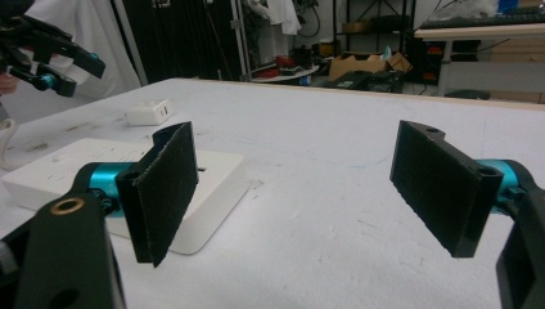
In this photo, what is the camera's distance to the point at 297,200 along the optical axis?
0.221 metres

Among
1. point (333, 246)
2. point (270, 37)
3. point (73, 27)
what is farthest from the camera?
point (270, 37)

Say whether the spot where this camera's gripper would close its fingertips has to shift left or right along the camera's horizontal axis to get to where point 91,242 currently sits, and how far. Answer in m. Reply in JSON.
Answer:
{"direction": "left", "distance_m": 0.043}

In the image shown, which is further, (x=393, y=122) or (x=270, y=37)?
(x=270, y=37)

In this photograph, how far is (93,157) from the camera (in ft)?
0.872

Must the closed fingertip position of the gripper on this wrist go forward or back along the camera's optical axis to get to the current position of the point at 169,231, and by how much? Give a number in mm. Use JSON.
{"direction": "back", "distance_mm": 26}

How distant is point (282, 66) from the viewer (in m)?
2.978

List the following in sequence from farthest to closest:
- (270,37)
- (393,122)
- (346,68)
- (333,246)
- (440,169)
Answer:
(270,37)
(346,68)
(393,122)
(333,246)
(440,169)

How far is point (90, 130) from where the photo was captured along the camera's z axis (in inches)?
16.76

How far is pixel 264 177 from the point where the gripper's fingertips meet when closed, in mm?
145

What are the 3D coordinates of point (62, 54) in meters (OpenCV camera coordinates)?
(-0.275, -0.130, 0.364)

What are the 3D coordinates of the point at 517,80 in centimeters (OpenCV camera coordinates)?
(122.1, -36.6, 138.2)

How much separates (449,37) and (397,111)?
106.5 cm

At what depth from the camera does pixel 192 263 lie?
0.177 m

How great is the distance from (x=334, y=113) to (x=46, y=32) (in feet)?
1.256

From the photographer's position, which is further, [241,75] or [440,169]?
[241,75]

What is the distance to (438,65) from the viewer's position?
7.401ft

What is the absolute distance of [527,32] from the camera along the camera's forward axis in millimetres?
991

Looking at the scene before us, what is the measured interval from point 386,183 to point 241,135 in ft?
0.595

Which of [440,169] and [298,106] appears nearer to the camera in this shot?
[440,169]

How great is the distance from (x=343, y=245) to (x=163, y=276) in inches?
4.45

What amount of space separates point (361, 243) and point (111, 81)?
181.4cm

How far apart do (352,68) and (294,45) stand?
136.6 cm

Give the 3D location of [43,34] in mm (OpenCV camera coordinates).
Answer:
(-284, -148, 344)

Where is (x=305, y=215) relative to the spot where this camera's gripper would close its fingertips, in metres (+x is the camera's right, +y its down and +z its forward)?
(0.015, 0.039, 0.092)

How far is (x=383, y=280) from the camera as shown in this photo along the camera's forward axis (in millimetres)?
151

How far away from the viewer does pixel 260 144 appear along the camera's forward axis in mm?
316
